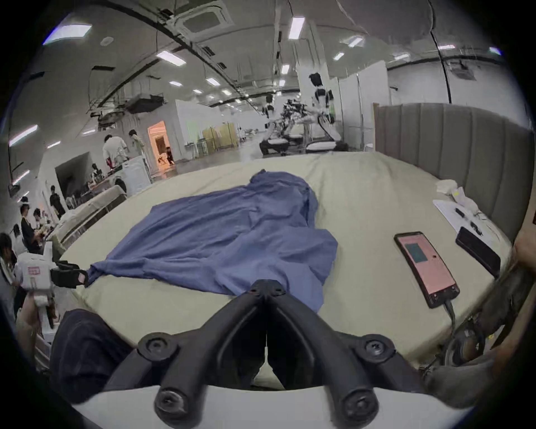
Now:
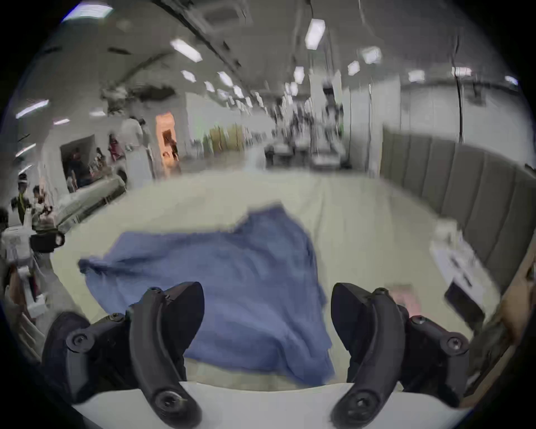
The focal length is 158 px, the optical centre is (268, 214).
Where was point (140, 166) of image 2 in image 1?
[137, 173]
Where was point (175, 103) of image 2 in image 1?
[165, 111]
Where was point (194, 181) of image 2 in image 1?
[193, 176]
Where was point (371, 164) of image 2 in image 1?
[367, 145]
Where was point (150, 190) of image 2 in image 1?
[151, 190]
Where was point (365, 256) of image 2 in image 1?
[370, 211]
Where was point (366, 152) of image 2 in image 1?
[360, 135]
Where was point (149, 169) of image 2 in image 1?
[146, 176]
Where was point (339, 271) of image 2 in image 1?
[347, 225]
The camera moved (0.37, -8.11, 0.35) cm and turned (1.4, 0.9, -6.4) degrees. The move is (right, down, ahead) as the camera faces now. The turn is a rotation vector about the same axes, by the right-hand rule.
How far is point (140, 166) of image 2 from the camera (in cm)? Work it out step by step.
Same point in image 1: (137, 173)
Lens distortion: too large to triangulate
Depth ≈ 215.3 cm
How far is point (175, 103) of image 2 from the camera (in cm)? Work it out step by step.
Same point in image 1: (165, 111)
Lens distortion: too large to triangulate
Depth ≈ 532.3 cm
